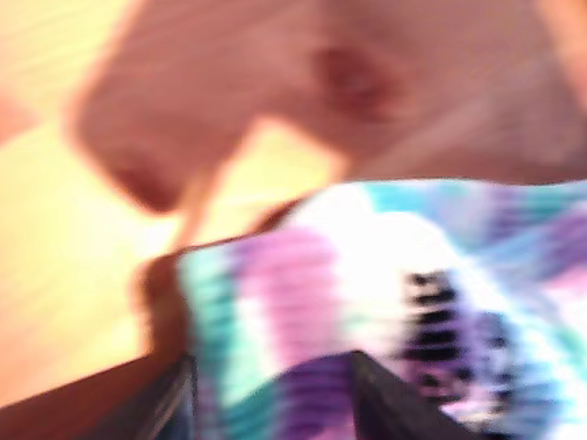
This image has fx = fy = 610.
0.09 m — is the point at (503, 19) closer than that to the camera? Nope
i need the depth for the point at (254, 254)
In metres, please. 0.124 m
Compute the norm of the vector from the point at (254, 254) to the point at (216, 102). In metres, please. 0.049 m
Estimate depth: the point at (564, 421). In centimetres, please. 13.6 cm
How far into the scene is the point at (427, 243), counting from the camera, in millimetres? 134 mm
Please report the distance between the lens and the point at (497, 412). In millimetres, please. 129 mm
